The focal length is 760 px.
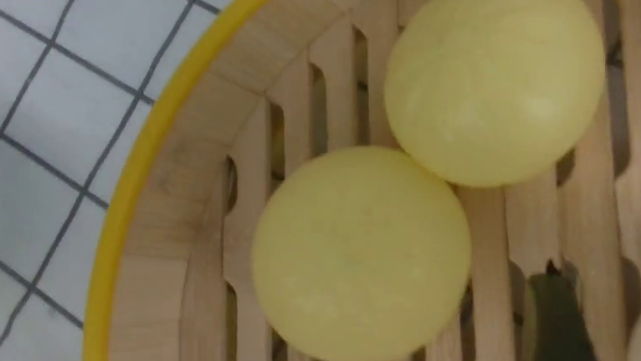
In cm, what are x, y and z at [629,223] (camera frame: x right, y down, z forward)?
(7.6, 1.1, 18.3)

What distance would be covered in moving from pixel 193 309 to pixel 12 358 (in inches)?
4.17

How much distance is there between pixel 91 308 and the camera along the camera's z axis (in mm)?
199

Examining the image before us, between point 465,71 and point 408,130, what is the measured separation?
2.0 centimetres

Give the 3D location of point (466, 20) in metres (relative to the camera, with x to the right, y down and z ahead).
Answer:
(0.033, -0.036, 0.169)

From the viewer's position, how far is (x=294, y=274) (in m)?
0.182

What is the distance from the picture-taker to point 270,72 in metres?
0.222

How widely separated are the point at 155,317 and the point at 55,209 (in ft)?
0.327

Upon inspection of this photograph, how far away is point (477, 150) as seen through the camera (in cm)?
16.7

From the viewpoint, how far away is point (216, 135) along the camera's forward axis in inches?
8.67

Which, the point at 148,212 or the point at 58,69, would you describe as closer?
the point at 148,212

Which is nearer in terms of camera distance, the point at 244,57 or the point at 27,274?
the point at 244,57

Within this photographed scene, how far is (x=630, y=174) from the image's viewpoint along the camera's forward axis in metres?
0.185

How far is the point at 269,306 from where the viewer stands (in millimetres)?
188

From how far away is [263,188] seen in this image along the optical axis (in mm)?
225

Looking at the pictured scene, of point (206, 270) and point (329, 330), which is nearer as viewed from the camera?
point (329, 330)

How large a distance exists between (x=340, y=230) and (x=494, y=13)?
0.200ft
